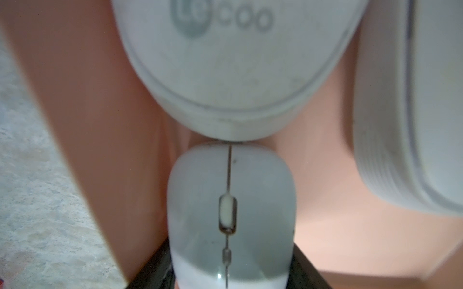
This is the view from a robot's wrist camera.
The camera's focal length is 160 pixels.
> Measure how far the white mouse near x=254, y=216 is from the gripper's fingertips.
45 millimetres
